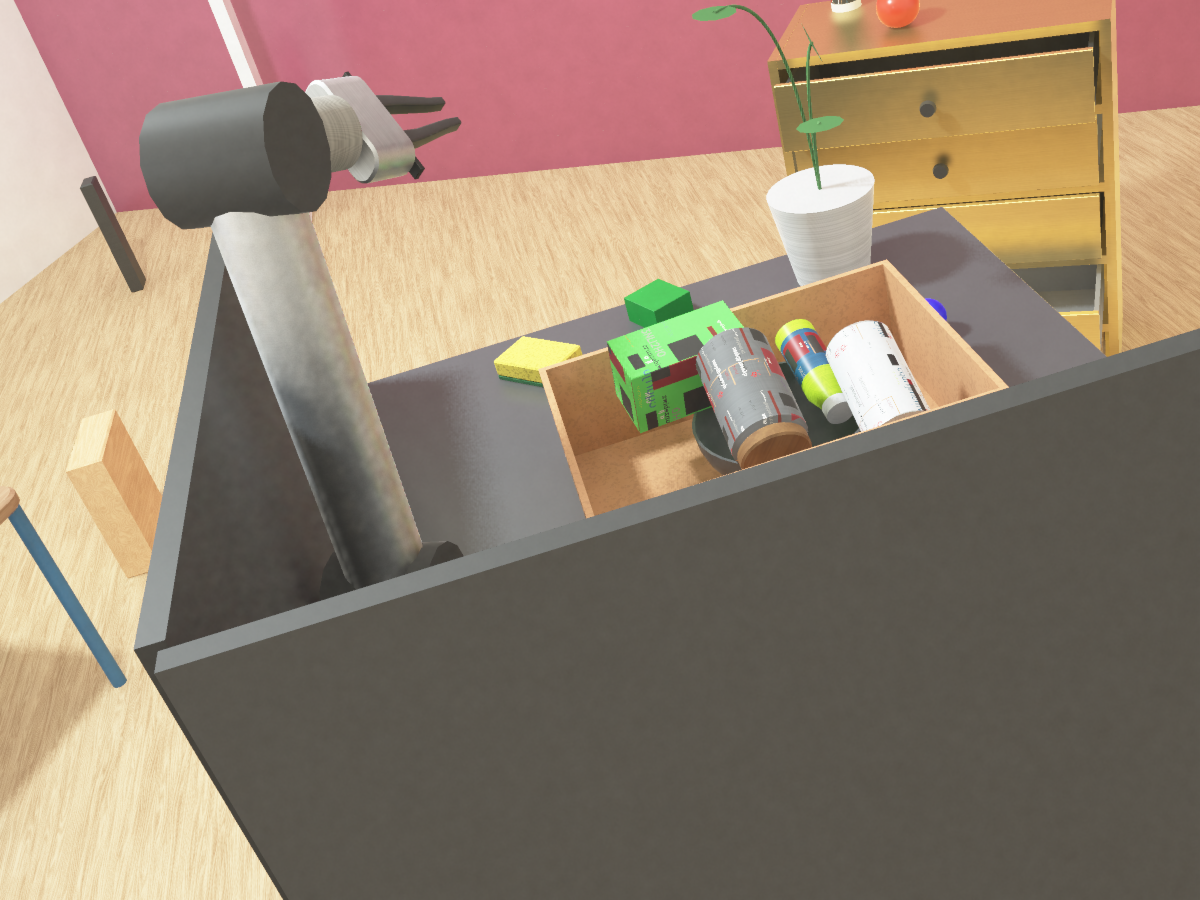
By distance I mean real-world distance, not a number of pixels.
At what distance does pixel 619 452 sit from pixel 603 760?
633 mm

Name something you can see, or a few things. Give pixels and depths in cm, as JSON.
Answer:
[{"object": "sponge", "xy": [532, 358], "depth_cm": 163.6}, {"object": "block", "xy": [657, 303], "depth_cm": 166.0}]

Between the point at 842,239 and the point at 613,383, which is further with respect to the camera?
the point at 842,239

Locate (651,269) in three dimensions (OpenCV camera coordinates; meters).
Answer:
(0.134, -0.470, 3.408)

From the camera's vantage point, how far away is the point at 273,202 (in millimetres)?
960

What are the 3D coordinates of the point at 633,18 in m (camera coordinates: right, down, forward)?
(0.096, -1.241, 3.765)

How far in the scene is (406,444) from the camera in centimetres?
159.5

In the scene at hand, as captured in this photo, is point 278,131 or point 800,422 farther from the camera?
point 800,422

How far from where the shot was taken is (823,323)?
4.760 feet

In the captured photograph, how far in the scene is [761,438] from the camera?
1.186 metres

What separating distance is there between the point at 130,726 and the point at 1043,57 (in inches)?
77.20

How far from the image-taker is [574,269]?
11.544 feet

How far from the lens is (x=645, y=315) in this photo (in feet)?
5.477

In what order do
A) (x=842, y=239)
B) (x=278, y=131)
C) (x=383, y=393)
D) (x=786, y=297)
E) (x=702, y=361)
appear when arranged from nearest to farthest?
(x=278, y=131) → (x=702, y=361) → (x=786, y=297) → (x=842, y=239) → (x=383, y=393)

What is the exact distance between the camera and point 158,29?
4306 millimetres

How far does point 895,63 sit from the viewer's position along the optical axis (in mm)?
2473

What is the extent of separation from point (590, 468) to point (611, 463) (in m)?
0.024
